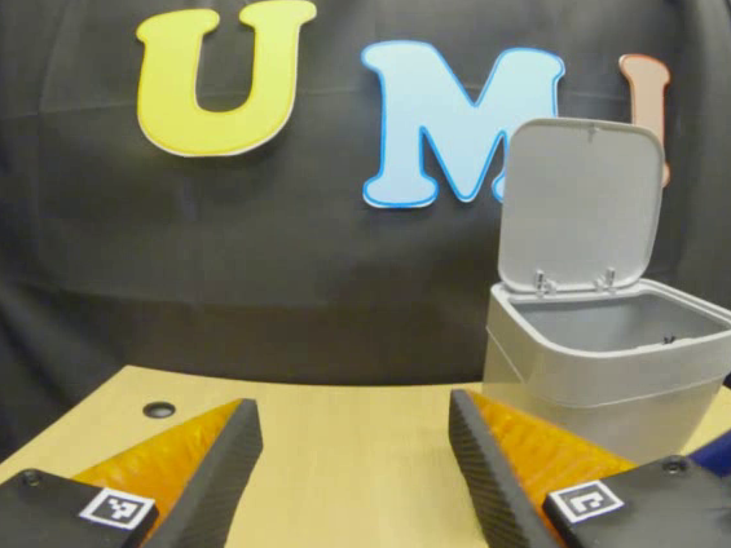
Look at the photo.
distance camera to point (647, 102) (inches): 24
distance camera to point (572, 186) (inches): 16
distance camera to point (39, 279) (inches): 26
distance camera to point (520, 153) (inches): 15
distance camera to point (277, 356) (inches): 30
